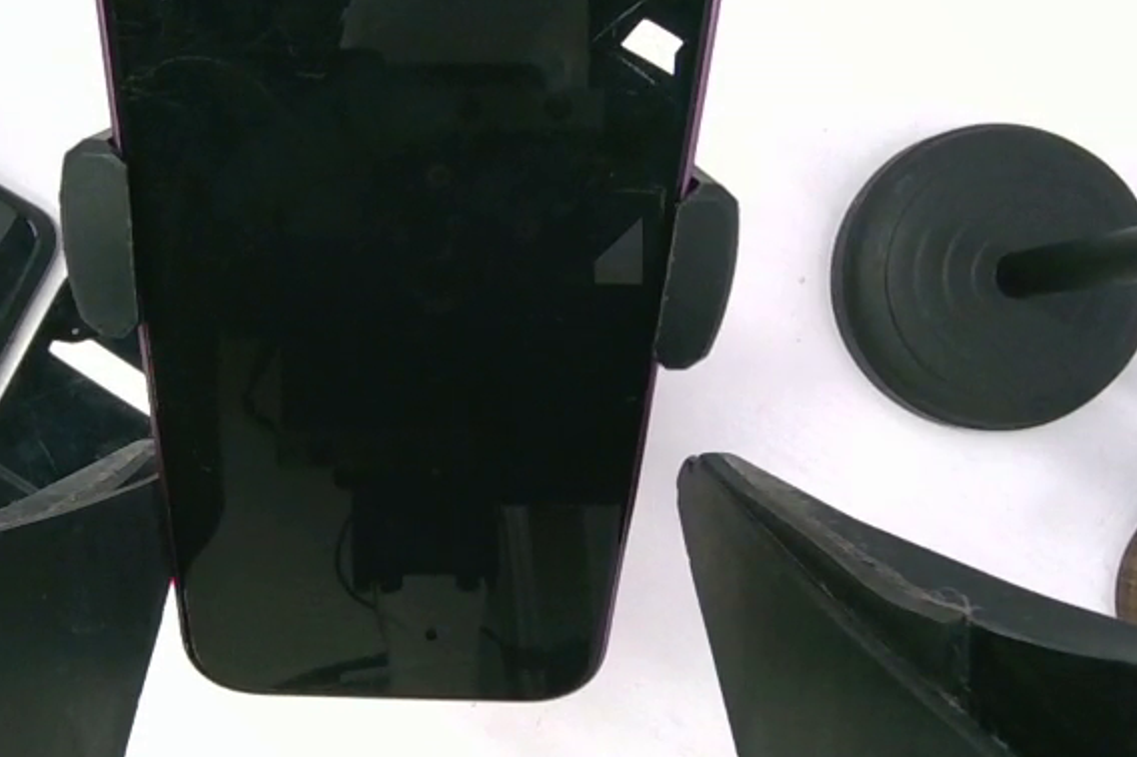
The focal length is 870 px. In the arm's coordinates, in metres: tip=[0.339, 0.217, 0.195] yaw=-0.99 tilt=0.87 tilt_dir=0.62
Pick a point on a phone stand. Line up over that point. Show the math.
Phone stand: at (1003, 257)
Going straight down, the gripper lands at: (431, 454)
Error right in the image ≈ 0.194 m
Error up in the image ≈ 0.051 m
Image right, in the arm's axes = (cos(yaw), sin(yaw)) = (cos(-0.99), sin(-0.99)) = (0.549, -0.836)
Image up, in the arm's axes = (-sin(yaw), cos(yaw)) = (0.836, 0.549)
Move = error right × image right + error up × image up = 0.194 × (0.549, -0.836) + 0.051 × (0.836, 0.549) = (0.149, -0.134) m
Goal = tip + move = (0.339, 0.217) + (0.149, -0.134) = (0.488, 0.083) m
Distance to move = √(0.149² + (-0.134)²) = 0.200 m
Lined up to begin with (within 0.02 m)? 0.200 ≥ 0.02, so no
